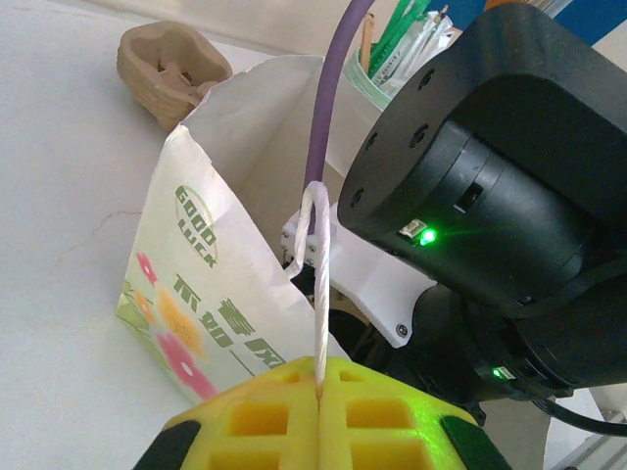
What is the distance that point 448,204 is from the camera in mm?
91

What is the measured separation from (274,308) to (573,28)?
85.7 centimetres

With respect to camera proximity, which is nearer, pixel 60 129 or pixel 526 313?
pixel 526 313

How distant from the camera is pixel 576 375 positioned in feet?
0.424

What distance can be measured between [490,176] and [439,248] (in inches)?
0.89

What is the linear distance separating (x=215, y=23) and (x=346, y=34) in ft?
1.801

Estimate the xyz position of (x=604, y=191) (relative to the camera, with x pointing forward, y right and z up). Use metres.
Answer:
(0.086, 0.065, 0.010)

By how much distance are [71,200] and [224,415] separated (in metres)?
0.381

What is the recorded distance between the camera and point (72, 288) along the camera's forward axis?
337 millimetres

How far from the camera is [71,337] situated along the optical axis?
0.320 m

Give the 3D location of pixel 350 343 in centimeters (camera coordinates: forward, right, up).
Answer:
(27.1, 2.5, -7.6)

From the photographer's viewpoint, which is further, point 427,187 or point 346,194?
point 346,194

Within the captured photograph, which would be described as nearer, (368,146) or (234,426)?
(234,426)

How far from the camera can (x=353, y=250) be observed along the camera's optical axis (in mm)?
188

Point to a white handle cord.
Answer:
[318,284]

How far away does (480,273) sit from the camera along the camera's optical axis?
10.4 cm

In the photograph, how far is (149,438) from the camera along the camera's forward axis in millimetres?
316

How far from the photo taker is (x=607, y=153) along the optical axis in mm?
79
